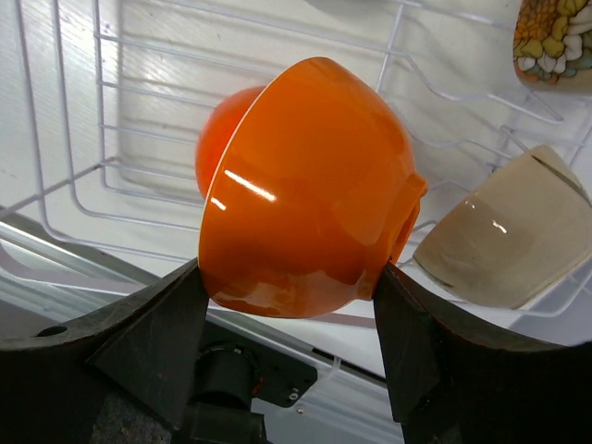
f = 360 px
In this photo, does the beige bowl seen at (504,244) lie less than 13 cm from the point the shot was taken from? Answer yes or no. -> no
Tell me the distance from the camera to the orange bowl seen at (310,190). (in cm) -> 11.3 cm
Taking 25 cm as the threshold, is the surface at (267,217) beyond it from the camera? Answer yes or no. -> no
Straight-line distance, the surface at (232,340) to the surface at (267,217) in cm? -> 30.3 cm
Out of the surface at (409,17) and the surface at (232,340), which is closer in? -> the surface at (409,17)
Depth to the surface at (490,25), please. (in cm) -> 25.4 cm
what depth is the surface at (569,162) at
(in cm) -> 30.1 cm
